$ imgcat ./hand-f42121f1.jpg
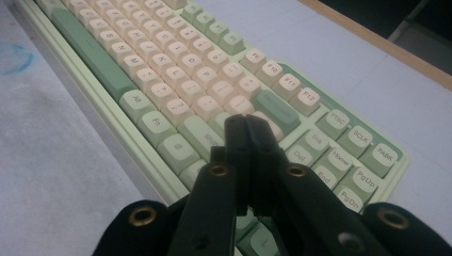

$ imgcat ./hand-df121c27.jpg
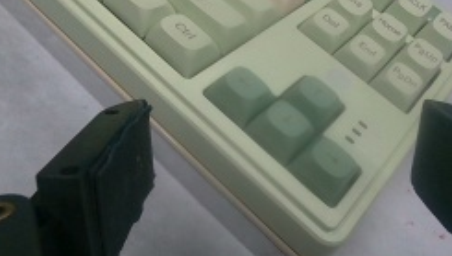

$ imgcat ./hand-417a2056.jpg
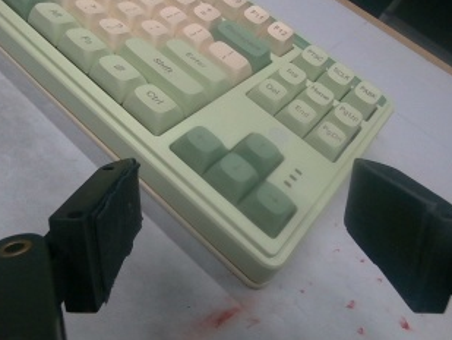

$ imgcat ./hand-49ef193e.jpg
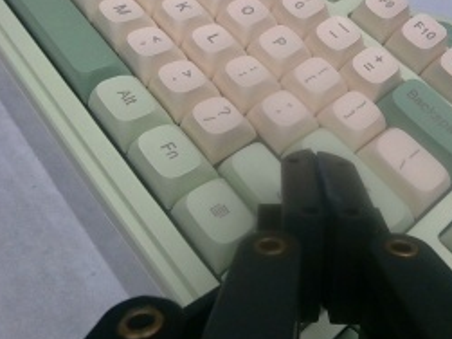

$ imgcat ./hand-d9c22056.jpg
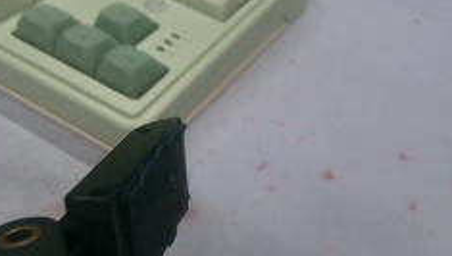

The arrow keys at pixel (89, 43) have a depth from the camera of 0.16 meters.
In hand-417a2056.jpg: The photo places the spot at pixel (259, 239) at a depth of 0.12 meters.
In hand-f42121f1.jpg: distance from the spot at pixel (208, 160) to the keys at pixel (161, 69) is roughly 0.08 meters
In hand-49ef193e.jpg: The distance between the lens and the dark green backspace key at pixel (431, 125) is 0.12 meters.
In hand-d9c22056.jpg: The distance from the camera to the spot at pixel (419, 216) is 0.16 meters.
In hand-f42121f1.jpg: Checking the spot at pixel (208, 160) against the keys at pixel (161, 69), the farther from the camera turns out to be the keys at pixel (161, 69).
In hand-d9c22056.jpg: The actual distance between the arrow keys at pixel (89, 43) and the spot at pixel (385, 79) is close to 0.15 meters.
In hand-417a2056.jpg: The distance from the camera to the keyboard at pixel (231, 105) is 0.16 meters.
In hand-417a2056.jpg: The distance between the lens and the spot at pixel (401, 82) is 0.30 meters.
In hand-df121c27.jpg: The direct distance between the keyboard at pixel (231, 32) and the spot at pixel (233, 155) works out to 0.05 meters.
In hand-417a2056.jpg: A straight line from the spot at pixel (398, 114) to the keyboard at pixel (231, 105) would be 0.17 meters long.
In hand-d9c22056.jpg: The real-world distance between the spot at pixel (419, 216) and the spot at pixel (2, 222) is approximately 0.15 meters.
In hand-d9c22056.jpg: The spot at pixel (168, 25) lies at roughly 0.18 meters from the camera.
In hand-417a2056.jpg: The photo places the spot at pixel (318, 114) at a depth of 0.17 meters.
